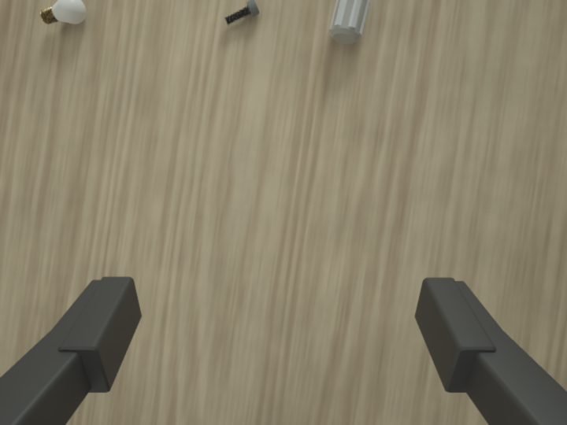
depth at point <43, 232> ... 36 cm.
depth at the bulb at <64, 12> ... 33 cm.
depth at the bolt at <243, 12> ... 33 cm.
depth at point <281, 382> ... 34 cm.
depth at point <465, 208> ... 33 cm.
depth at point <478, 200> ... 32 cm.
